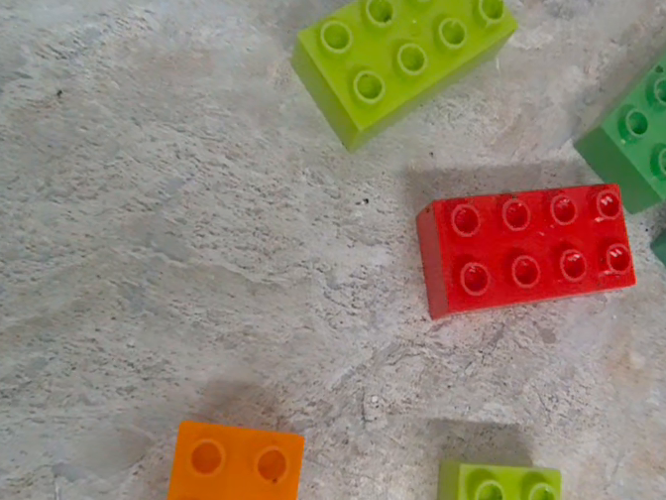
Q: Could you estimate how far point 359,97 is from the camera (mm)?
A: 186 millimetres
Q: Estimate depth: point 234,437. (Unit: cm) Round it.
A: 17 centimetres
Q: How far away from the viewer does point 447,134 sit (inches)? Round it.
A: 8 inches
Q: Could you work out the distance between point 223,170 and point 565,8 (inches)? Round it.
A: 5 inches
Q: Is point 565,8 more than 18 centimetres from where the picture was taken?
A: yes
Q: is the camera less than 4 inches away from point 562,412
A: no
